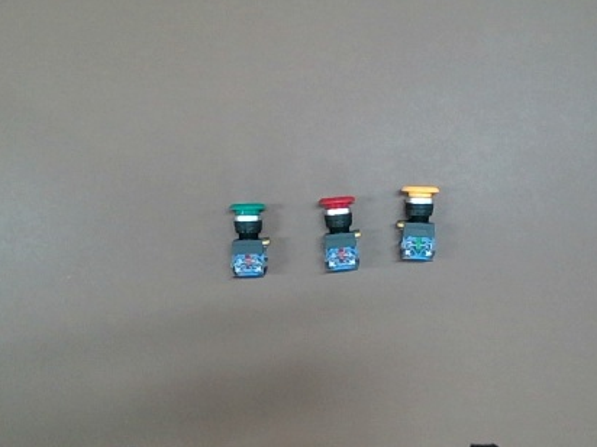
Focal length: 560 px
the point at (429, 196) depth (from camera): 0.579 m.
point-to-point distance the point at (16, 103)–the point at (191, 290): 0.287 m.
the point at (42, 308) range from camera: 0.653 m.
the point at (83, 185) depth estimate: 0.647 m.
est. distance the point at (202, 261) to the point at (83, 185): 0.158 m.
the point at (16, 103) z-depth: 0.656 m.
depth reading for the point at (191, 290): 0.634 m.
